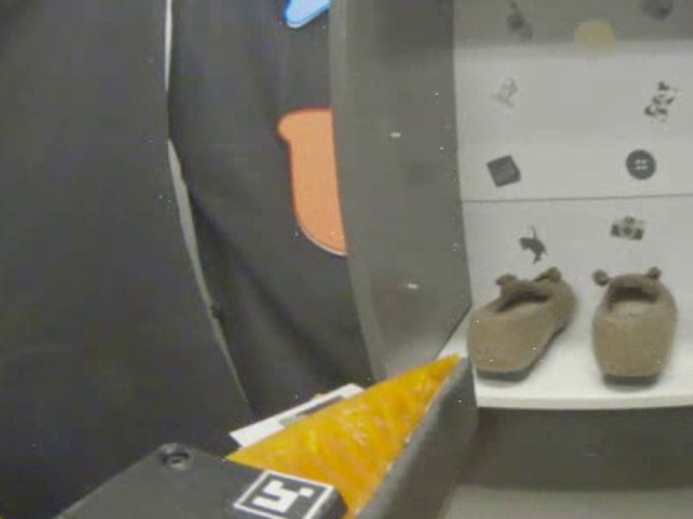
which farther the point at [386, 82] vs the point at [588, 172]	the point at [588, 172]
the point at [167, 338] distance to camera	42 in
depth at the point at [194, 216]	44 in
